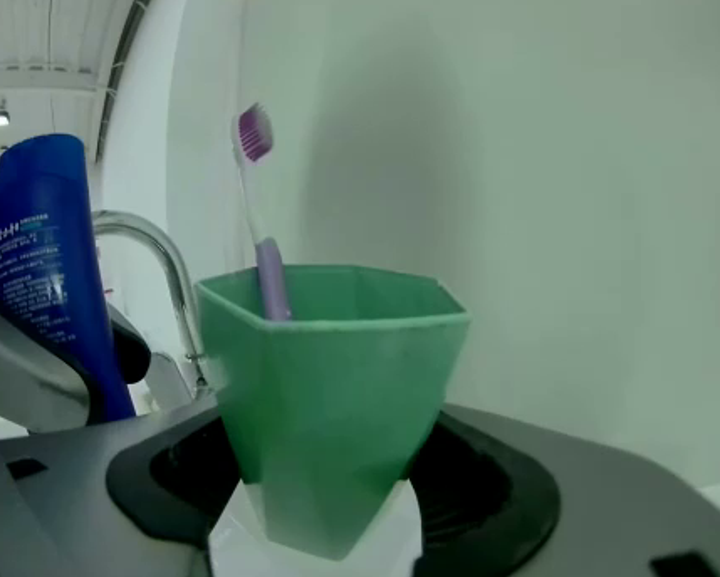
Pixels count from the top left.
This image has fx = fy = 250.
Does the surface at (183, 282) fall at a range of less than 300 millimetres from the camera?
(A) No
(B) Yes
B
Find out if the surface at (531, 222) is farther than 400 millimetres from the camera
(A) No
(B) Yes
A
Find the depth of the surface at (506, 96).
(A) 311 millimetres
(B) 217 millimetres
B
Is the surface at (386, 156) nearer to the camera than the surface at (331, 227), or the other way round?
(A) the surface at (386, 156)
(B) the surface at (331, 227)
A
